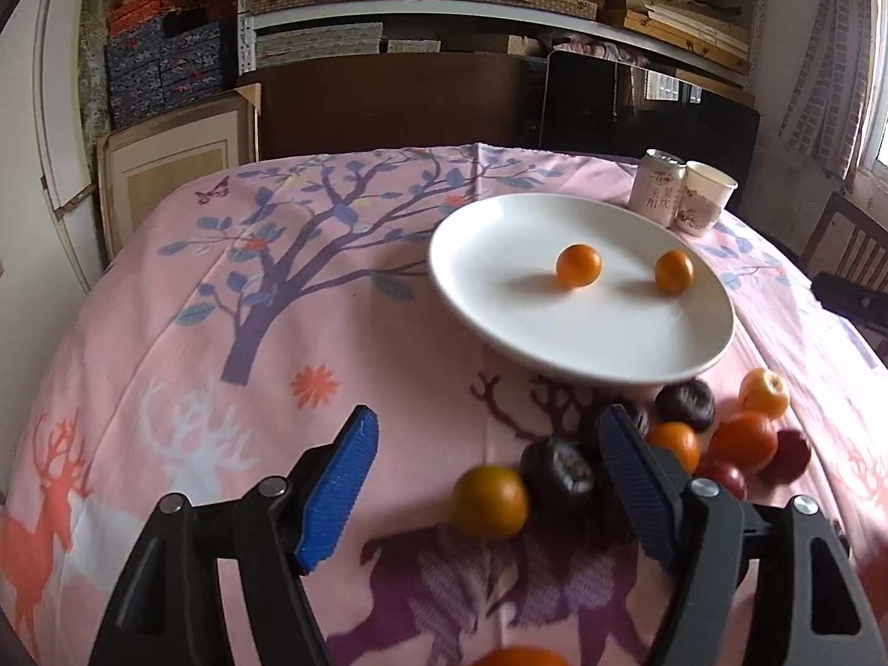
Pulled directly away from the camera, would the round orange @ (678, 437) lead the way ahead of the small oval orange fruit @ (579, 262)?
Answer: No.
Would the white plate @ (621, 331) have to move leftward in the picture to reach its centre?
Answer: Yes.
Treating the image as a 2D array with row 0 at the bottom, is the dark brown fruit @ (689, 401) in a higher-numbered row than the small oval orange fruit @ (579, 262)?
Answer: No.
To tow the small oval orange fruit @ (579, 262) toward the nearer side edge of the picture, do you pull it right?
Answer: Yes.
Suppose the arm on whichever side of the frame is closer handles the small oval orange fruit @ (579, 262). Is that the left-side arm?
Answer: No.
